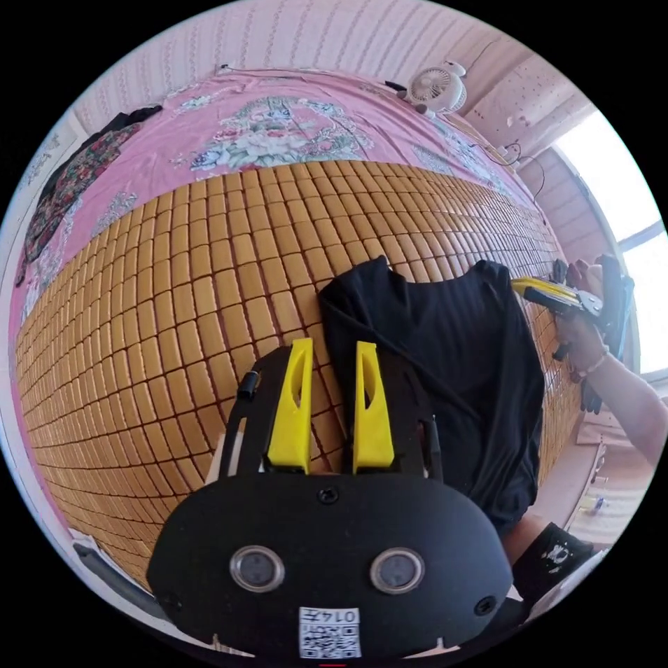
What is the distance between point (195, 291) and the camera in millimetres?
175

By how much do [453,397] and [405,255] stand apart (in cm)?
19.2

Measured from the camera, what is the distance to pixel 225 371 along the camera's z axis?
0.17 meters

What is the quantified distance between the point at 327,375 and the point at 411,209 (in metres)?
0.29

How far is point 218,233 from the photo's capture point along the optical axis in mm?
193

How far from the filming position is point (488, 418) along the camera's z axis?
21.9cm

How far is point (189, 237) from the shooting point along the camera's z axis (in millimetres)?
183

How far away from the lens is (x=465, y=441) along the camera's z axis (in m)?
0.20

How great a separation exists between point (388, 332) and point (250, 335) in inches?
5.62

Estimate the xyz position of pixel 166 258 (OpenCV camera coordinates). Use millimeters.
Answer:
(-198, -91, 172)

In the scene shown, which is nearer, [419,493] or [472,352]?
[419,493]

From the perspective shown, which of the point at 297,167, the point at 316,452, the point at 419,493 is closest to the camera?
the point at 419,493

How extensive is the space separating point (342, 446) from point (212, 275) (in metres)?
0.23

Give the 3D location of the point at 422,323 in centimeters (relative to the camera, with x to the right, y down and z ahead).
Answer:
(10.7, -1.4, 22.4)

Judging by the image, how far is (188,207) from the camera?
190 mm

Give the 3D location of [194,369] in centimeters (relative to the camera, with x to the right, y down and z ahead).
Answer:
(-13.6, 3.3, 16.2)

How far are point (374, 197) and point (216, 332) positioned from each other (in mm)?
285

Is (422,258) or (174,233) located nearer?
(174,233)

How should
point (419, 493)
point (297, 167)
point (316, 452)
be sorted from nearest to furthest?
point (419, 493) < point (316, 452) < point (297, 167)

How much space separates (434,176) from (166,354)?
1.855 feet

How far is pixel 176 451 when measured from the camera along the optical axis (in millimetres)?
140

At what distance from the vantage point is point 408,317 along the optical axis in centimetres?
22.0
